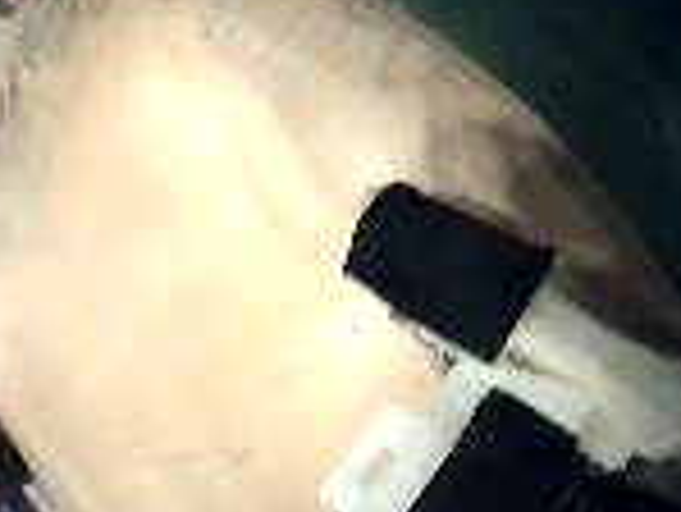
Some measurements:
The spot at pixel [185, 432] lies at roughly 108mm from the camera.
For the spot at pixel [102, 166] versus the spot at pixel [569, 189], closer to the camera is the spot at pixel [569, 189].
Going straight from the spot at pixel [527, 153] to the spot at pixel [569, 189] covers 9mm.
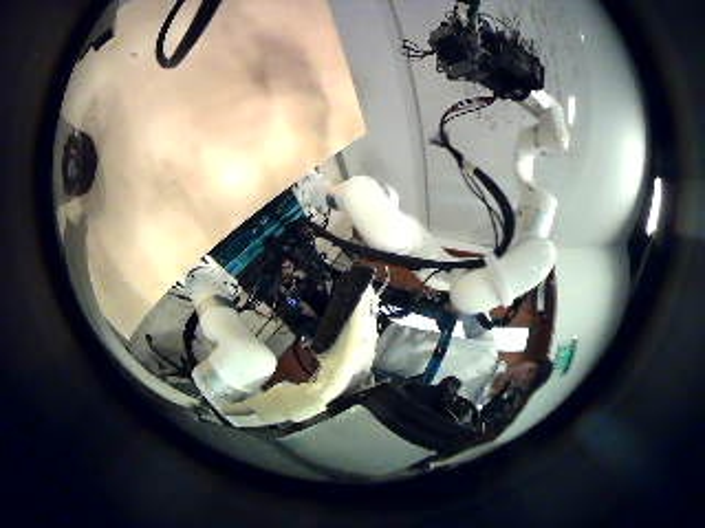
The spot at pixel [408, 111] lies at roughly 1052mm from the camera.
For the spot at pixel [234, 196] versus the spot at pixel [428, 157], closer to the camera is the spot at pixel [234, 196].
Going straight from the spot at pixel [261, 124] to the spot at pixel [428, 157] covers 1090mm.
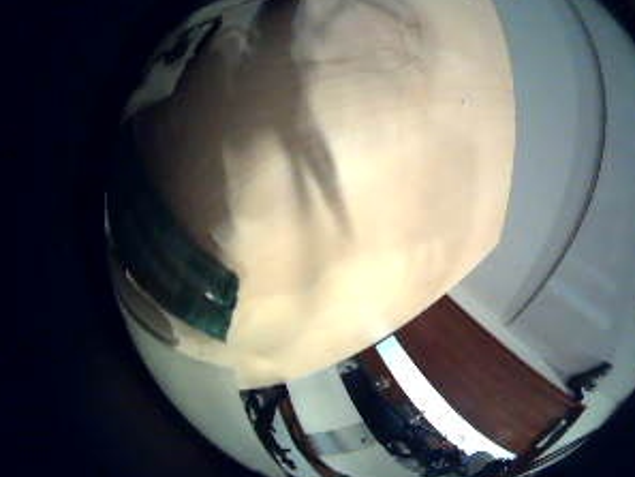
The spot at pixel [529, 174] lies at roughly 174mm from the camera.
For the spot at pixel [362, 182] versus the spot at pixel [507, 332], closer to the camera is the spot at pixel [362, 182].
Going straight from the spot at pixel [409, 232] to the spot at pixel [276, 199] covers 80mm.
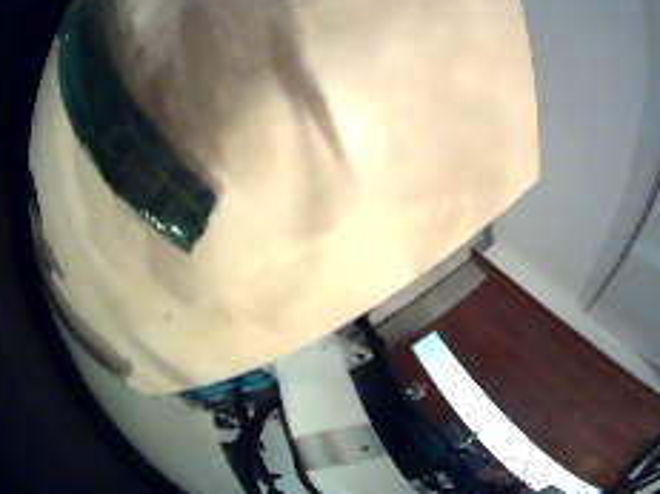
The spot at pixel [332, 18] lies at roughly 71mm from the camera.
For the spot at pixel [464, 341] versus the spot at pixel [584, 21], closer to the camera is the spot at pixel [584, 21].
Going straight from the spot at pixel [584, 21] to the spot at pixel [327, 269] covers 706mm.
